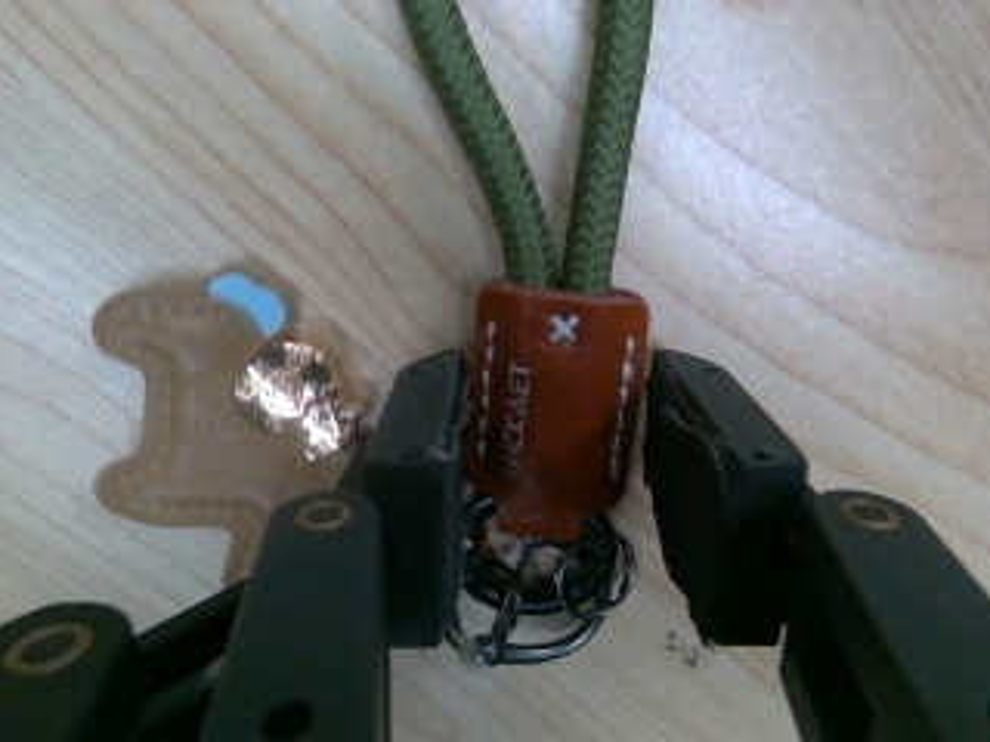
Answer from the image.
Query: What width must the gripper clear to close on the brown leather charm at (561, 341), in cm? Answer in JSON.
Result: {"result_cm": 2.1}
